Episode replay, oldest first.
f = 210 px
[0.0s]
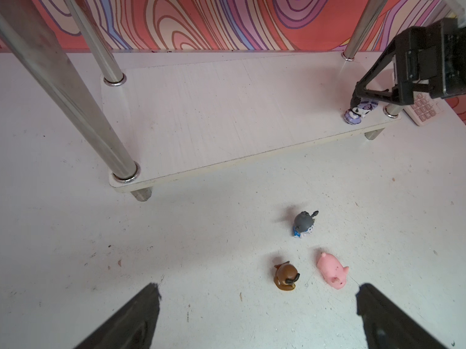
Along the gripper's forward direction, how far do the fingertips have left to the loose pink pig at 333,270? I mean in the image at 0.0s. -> About 14.2 cm.
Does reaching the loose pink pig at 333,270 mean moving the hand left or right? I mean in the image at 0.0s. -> I'm going with right.
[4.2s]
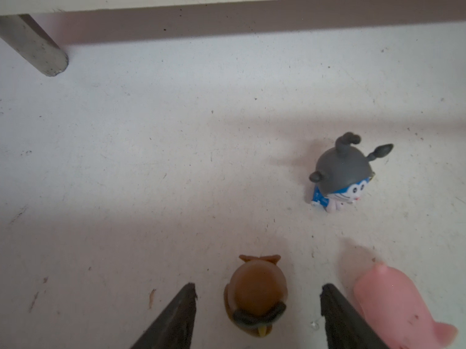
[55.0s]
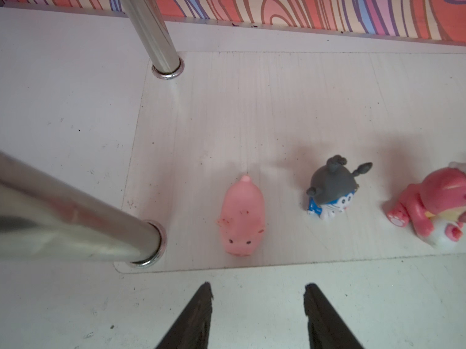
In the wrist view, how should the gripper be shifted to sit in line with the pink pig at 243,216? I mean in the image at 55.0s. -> 0.9 cm left and 0.7 cm up should do it.
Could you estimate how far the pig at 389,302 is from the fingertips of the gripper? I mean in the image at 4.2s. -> The fingertips are 6.4 cm from the pig at 389,302.
